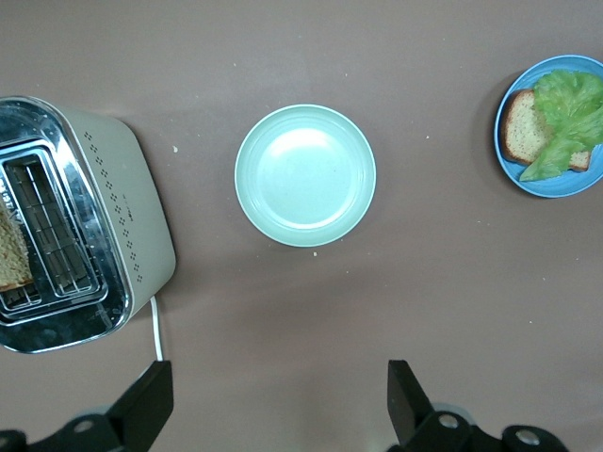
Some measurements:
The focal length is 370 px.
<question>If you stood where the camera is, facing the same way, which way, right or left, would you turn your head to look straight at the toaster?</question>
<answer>Left.</answer>
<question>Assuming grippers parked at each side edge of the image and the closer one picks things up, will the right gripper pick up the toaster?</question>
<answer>No.</answer>
